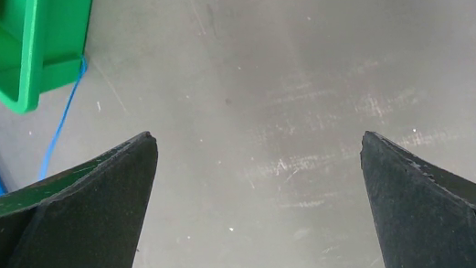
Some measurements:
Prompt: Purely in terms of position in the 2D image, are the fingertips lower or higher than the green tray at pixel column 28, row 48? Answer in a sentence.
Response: The fingertips are lower in the 2D image.

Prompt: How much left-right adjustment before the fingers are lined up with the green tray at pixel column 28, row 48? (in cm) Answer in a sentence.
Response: The side-to-side move that centers the gripper on the green tray at pixel column 28, row 48 is 17.9 centimeters left.

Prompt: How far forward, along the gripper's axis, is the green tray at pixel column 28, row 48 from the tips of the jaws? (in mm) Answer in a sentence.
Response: Along where the gripper points, the separation between its tips and the green tray at pixel column 28, row 48 is 120 millimeters.

